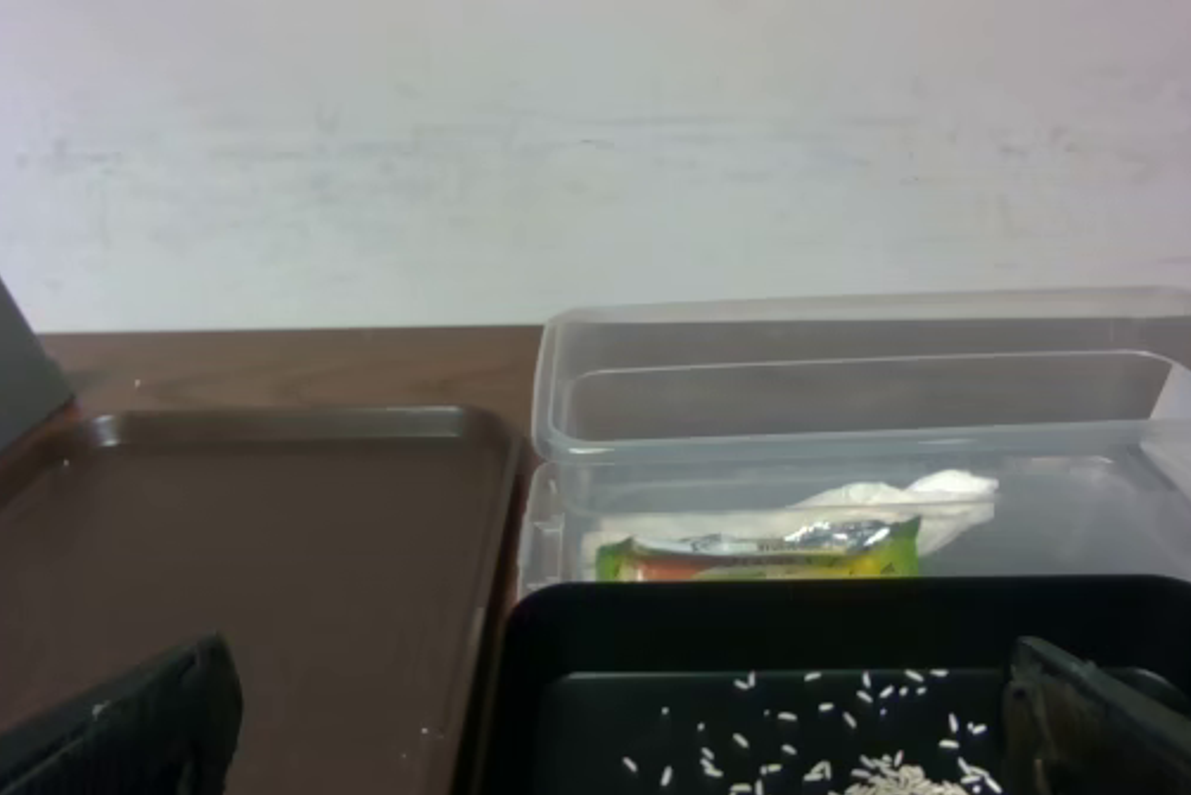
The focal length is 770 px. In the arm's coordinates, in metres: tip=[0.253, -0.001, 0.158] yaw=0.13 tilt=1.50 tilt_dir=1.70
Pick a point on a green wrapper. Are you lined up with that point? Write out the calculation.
Green wrapper: at (769, 554)
Spot straight below the gripper: below the picture
Error right in the picture ≈ 0.056 m
Error up in the picture ≈ 0.178 m
Picture right, in the arm's axes = (cos(yaw), sin(yaw)) = (cos(0.13), sin(0.13)) = (0.992, 0.130)
Picture up, in the arm's axes = (-sin(yaw), cos(yaw)) = (-0.130, 0.992)
Move = error right * picture right + error up * picture up = 0.056 * (0.992, 0.130) + 0.178 * (-0.130, 0.992) = (0.032, 0.184) m
New position = tip + move = (0.253, -0.001) + (0.032, 0.184) = (0.285, 0.183) m
Distance to move = sqrt(0.032^2 + 0.184^2) = 0.187 m
Lined up (within 0.02 m)? 0.187 >= 0.02, so no
